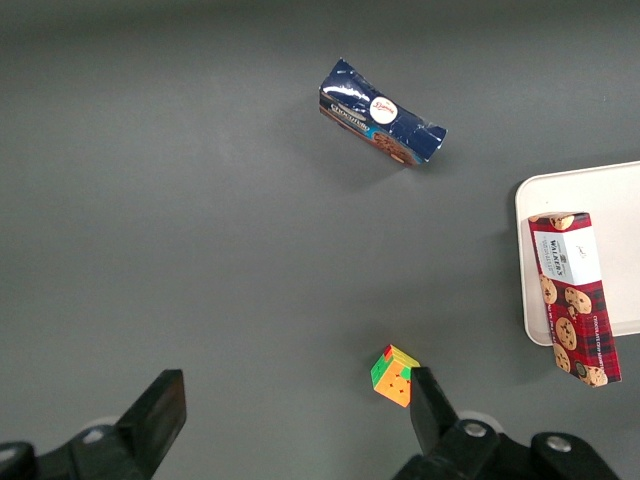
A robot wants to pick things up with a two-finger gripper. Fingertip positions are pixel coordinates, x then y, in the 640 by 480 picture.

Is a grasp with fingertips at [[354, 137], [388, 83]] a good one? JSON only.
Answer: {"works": true}

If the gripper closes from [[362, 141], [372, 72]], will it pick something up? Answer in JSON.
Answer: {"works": true}

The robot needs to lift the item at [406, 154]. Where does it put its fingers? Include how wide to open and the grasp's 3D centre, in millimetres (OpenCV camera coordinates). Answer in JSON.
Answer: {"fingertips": [[364, 144], [399, 91]], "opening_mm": 78, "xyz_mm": [74, -160, 487]}

